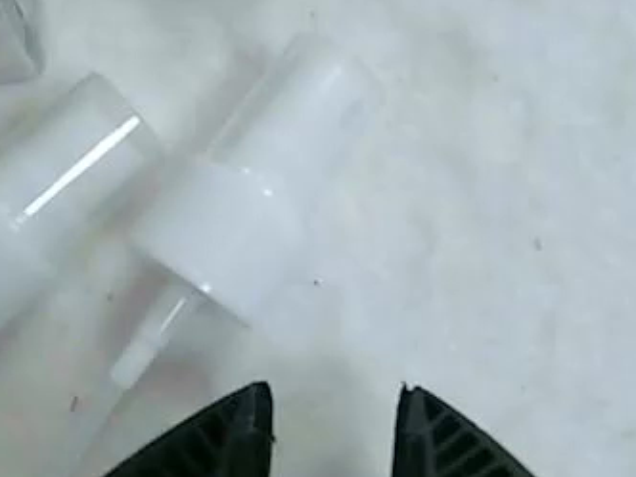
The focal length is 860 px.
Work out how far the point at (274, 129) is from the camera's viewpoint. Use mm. 133
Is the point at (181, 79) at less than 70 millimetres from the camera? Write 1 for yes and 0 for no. 0
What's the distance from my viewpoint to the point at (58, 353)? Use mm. 145
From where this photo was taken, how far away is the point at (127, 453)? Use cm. 14.3
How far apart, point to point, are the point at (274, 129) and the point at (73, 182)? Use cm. 3.2
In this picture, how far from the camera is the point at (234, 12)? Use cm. 15.4
